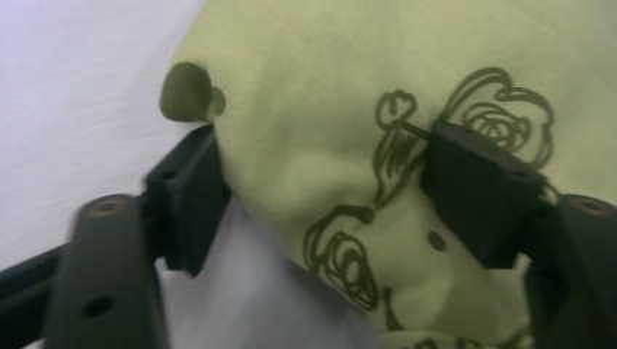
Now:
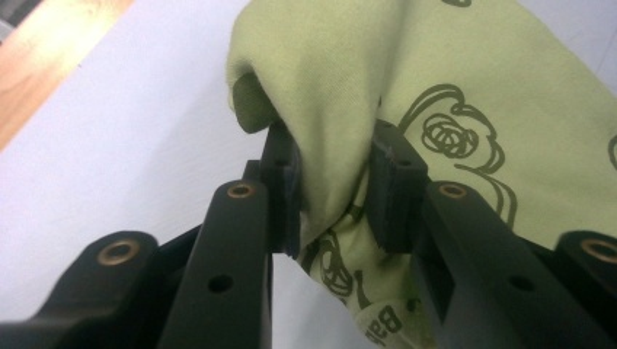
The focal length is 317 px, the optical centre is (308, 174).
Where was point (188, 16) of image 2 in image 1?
out of view
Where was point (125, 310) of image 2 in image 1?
on the gripper
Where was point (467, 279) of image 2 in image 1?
on the gripper
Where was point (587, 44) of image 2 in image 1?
out of view
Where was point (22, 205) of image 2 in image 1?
out of view
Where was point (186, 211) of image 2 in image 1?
[84, 193]
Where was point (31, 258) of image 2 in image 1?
out of view
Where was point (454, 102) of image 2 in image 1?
moved
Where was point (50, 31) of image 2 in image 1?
out of view
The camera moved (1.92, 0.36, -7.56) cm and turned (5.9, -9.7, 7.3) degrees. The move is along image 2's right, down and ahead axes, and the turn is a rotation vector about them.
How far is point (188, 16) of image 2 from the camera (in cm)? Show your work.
Same point in image 1: out of view, so can't triangulate
Estimated depth ≈ 22.7 cm
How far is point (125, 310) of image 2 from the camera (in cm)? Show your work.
Same point in image 1: it moves with the camera, so can't triangulate
Estimated depth ≈ 5.2 cm
